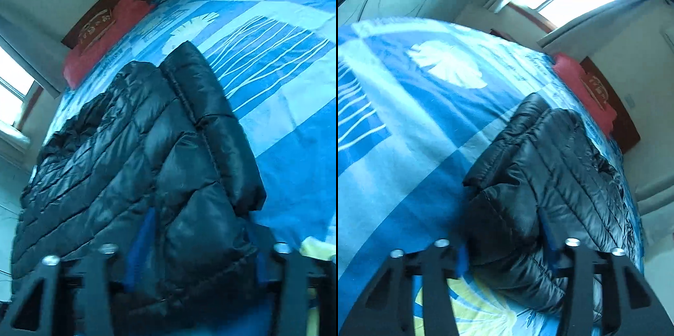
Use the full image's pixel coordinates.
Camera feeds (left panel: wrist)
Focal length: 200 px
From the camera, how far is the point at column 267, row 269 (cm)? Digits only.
6.2
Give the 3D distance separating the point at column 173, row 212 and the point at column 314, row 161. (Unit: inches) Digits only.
3.6
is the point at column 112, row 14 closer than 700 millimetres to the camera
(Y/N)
N
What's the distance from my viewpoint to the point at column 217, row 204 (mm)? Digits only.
105
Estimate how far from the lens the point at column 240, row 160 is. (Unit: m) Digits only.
0.116
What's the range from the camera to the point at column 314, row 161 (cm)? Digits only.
9.4
